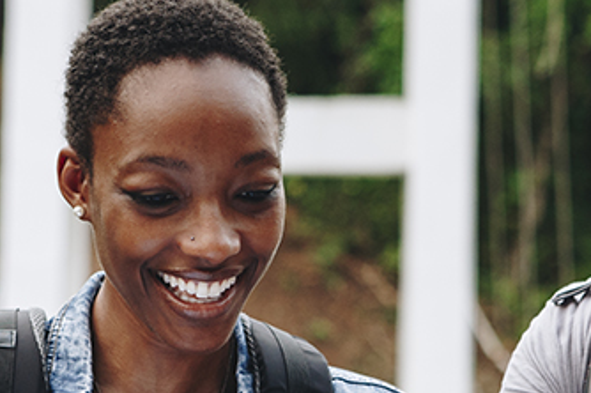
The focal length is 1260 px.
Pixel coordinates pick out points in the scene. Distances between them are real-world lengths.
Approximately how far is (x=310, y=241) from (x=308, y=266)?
0.94 ft

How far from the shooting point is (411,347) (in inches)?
155

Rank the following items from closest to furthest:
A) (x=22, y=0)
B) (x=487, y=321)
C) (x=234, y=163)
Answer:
1. (x=234, y=163)
2. (x=22, y=0)
3. (x=487, y=321)

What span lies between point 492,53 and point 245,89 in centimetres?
785

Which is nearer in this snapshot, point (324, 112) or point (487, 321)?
point (324, 112)

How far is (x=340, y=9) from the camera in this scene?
10481 millimetres

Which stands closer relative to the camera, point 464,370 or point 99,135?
point 99,135

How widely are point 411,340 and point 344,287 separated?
22.9ft

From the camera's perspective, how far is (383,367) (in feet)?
33.4

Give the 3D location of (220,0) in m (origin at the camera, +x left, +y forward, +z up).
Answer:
(0.07, 1.11, 0.17)

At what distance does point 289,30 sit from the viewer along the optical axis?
1044cm

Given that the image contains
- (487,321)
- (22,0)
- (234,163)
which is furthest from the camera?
(487,321)

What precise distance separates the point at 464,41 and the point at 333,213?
23.7 feet

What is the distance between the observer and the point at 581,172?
966 cm

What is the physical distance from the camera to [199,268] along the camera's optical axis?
3.26ft

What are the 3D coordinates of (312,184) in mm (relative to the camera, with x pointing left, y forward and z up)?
(-150, 11318, 100)

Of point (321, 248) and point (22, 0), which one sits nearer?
point (22, 0)

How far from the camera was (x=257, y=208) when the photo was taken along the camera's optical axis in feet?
3.37

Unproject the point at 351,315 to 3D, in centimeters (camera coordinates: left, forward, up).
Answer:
(-48, 1073, -102)

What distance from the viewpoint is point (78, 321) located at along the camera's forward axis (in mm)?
1069

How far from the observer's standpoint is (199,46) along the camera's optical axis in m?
1.04

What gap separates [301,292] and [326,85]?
5.87 ft

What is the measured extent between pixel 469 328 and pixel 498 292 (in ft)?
18.2
